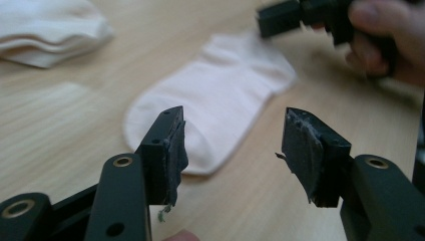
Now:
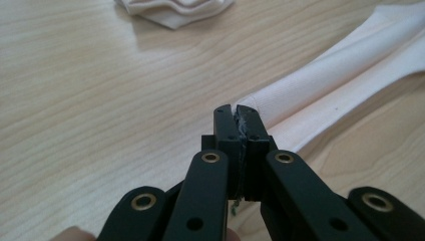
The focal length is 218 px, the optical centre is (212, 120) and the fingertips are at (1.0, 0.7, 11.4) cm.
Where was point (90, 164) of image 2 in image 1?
out of view
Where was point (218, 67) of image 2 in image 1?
[99, 101]
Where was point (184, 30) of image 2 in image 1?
[59, 67]
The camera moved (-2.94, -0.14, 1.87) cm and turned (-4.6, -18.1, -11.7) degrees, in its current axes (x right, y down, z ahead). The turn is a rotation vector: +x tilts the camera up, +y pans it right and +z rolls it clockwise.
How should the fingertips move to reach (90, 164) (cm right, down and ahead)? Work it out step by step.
In image 1: out of view, so can't triangulate
Estimated depth ≈ 12.3 cm
Right of the camera = (x - centre x) × depth / focal length = (90 - 212) × 12.3 / 218 = -6.9 cm
Down from the camera = (y - centre y) × depth / focal length = (164 - 120) × 12.3 / 218 = 2.5 cm
Offset = (right, down, depth) - fingertips = (-6.9, 2.5, 12.3) - (1.0, 0.7, 11.4) = (-7.9, 1.8, 0.9) cm
Between the fingers? no
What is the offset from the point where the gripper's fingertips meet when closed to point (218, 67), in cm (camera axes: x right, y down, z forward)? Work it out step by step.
In image 1: (99, 101)
Lens distortion: small
With the camera's turn undone = (99, 101) rotated by (4.6, 18.1, 11.7) degrees = (182, 72)
Parallax in x = 182 - 218 = -36 px
Pixels from centre = 182 - 212 = -30 px
Depth = (focal length × move right - pixels from centre × move ahead) / parallax = (218 × (-2.94) - (-30) × 1.87) / (-36) = (-640.92 - (-56.1)) / (-36) = -584.82 / (-36) = 16.2 cm
Right of the camera = (x - centre x) × depth / focal length = (218 - 212) × 16.2 / 218 = 0.4 cm
Down from the camera = (y - centre y) × depth / focal length = (67 - 120) × 16.2 / 218 = -3.9 cm
Offset = (right, down, depth) - fingertips = (0.4, -3.9, 16.2) - (1.0, 0.7, 11.4) = (-0.6, -4.6, 4.8) cm
Between the fingers? no
